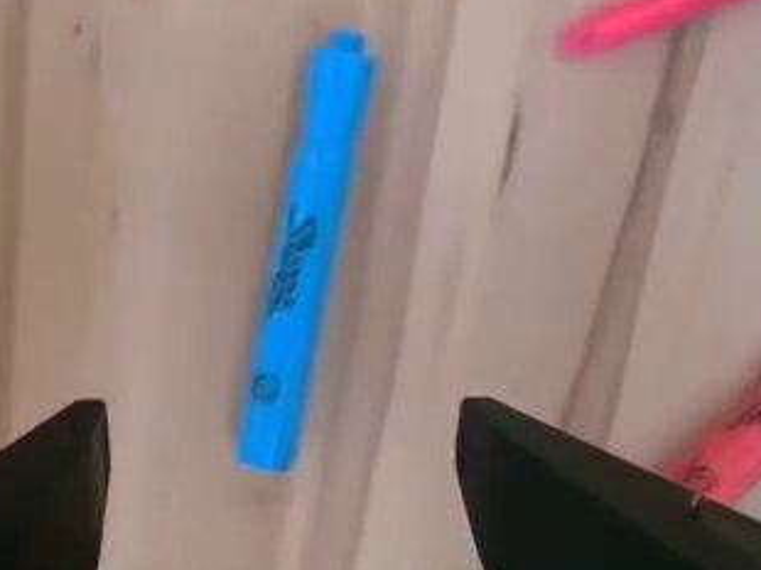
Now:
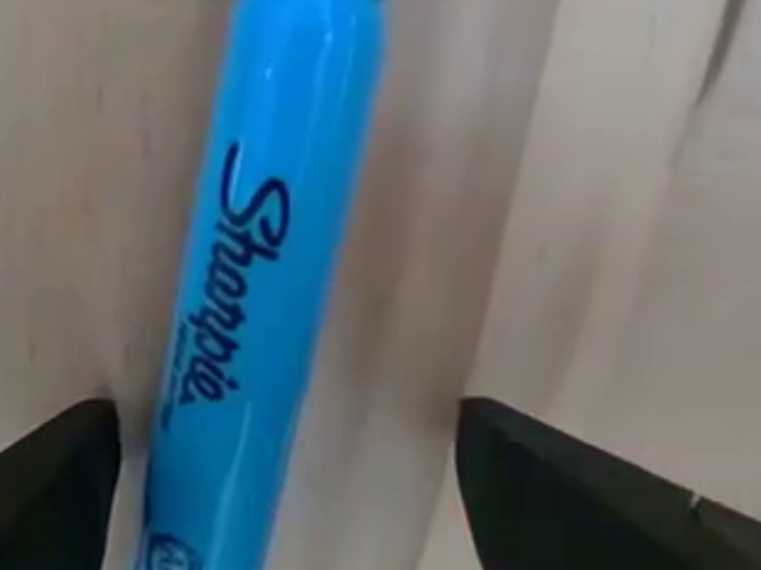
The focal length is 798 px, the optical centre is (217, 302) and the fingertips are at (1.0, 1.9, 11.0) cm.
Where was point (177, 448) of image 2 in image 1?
[268, 333]
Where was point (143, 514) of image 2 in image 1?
[251, 362]
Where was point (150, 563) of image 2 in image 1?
[254, 388]
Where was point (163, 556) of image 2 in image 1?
[260, 384]
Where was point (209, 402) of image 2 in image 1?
[283, 311]
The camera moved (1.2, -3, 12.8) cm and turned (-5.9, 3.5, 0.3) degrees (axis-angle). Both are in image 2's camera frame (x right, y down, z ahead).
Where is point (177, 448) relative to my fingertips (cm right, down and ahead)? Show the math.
In image 1: (268, 333)
Lens distortion: small
Corrected for the turn = (268, 333) rotated by (5.9, -3.5, -0.3) degrees = (219, 251)
Disparity in y = 251 - 448 = -197 px
Pixels from centre = 251 - 302 = -51 px
Depth = (focal length · move down - pixels from centre · move ahead) / disparity = (798 · (-3) - (-51) · 12.8) / (-197) = (-2394 - (-652.8)) / (-197) = -1741.2 / (-197) = 8.8 cm
Right of the camera = (x - centre x) · depth / focal length = (177 - 217) · 8.8 / 798 = -0.4 cm
Down from the camera = (y - centre y) · depth / focal length = (448 - 302) · 8.8 / 798 = 1.6 cm
From the fingertips = (right, down, depth) - fingertips = (-0.4, 1.6, 8.8) - (1.0, 1.9, 11.0) = (-1.4, -0.3, -2.2) cm
Would closing now pinch that exact spot? maybe
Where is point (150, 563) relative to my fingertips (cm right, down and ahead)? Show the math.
In image 1: (254, 388)
Lens distortion: small
Corrected for the turn = (254, 388) rotated by (5.9, -3.5, -0.3) degrees = (205, 305)
Disparity in y = 305 - 563 = -258 px
Pixels from centre = 305 - 302 = 3 px
Depth = (focal length · move down - pixels from centre · move ahead) / disparity = (798 · (-3) - 3 · 12.8) / (-258) = (-2394 - 38.4) / (-258) = -2432.4 / (-258) = 9.4 cm
Right of the camera = (x - centre x) · depth / focal length = (150 - 217) · 9.4 / 798 = -0.8 cm
Down from the camera = (y - centre y) · depth / focal length = (563 - 302) · 9.4 / 798 = 3.1 cm
From the fingertips = (right, down, depth) - fingertips = (-0.8, 3.1, 9.4) - (1.0, 1.9, 11.0) = (-1.8, 1.2, -1.6) cm
Would closing now pinch that exact spot? yes
